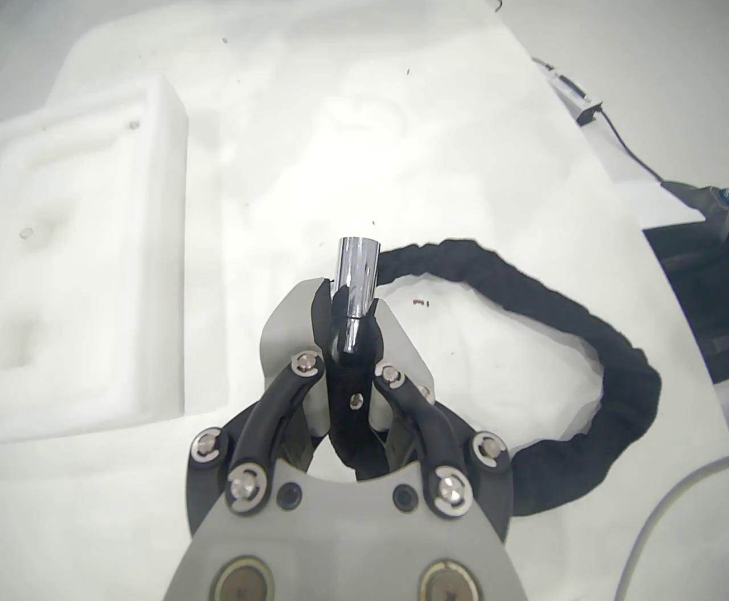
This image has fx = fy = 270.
In this image, the depth of the lock seen at (357, 267) is roughly 12.2 cm.
When the spot at (177, 109) and the spot at (133, 29) are compared by camera distance, the farther is the spot at (133, 29).
The camera sees the spot at (372, 189) at a depth of 23.7 cm.
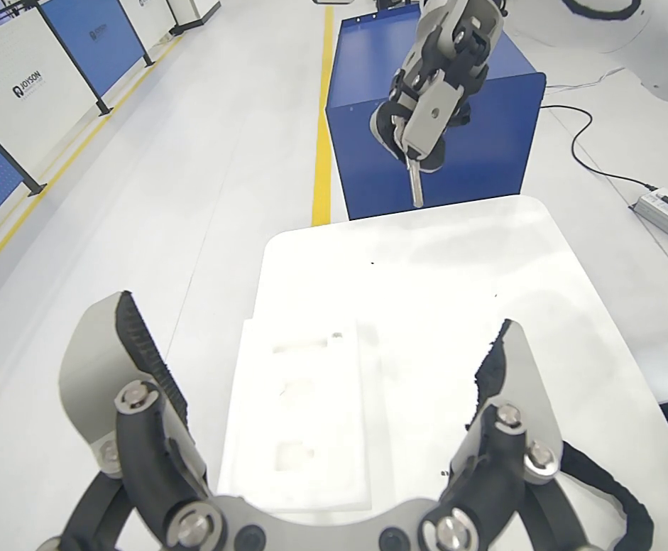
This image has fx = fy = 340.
In this image, the depth of the blue cabinet seen at (499, 135) is roughly 70.1 cm.
When the spot at (51, 385) and the spot at (241, 90) are compared by camera distance, the farther is the spot at (241, 90).
The camera sees the spot at (197, 96) at a depth of 332.2 cm.
